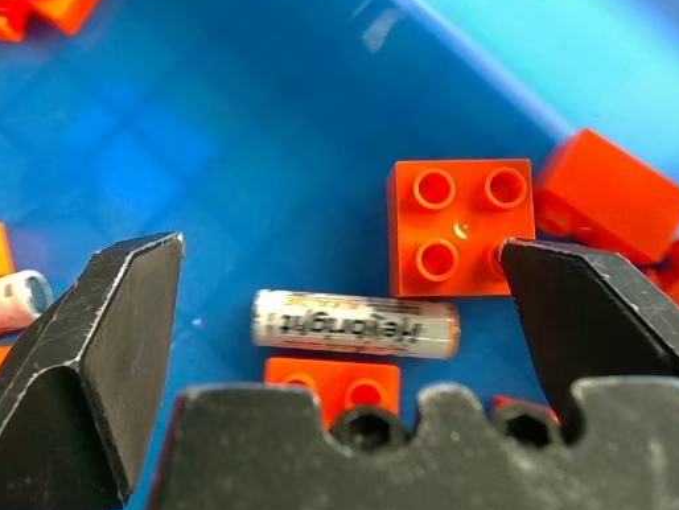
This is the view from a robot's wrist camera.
[request] what is distance of the batteries at <356, 324> to the camera
Measure in inches. Roughly is fine.
[reply] 5 inches
[request] Where along the depth axis is the point at <73, 49>, counting from the camera? Measure in inches. Roughly is fine.
[reply] 5 inches
[request] Where along the depth axis is the point at <389, 78>, counting from the camera? Measure in inches. Roughly is fine.
[reply] 5 inches
[request] Which sits further from the lens, the point at <424, 270> or the point at <394, 118>?
[reply] the point at <394, 118>
[request] Give me the direct distance from the point at <389, 78> to the point at <332, 258>. Measure in inches. Roughly is fine.
[reply] 2 inches
[request] how about the point at <275, 221>, is it farther than 4 inches from the camera
[reply] yes
